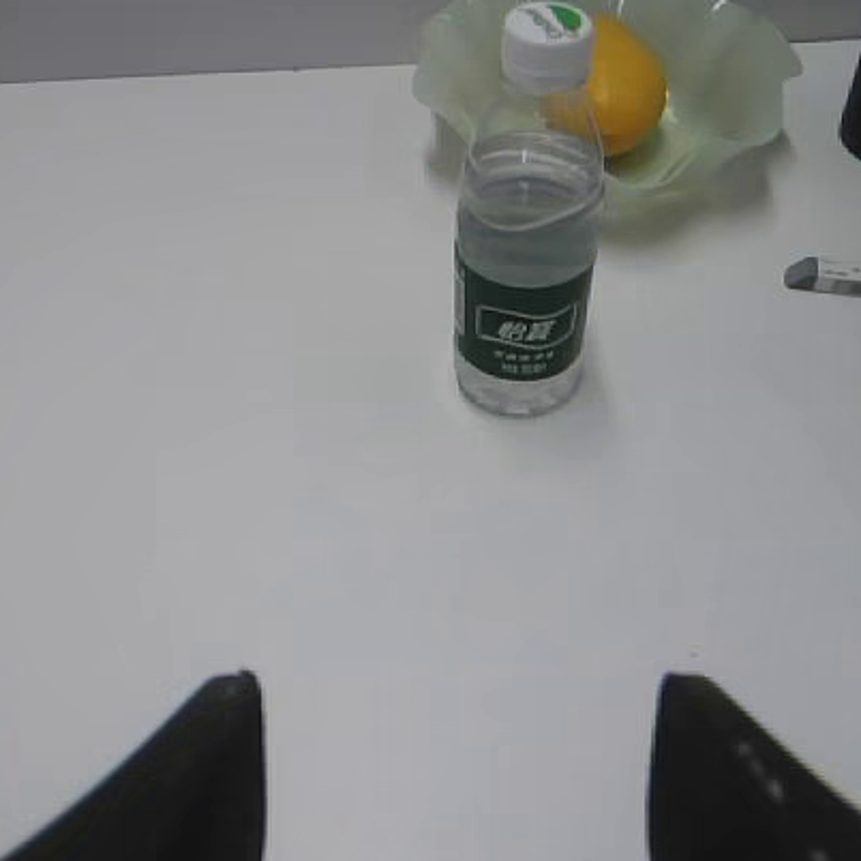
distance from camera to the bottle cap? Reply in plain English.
From the viewpoint of this photo, the bottle cap is 36.3 cm away.

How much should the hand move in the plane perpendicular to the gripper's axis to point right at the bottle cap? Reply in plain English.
The gripper is lined up with the bottle cap once it moves 3.5 cm right and 8.3 cm up.

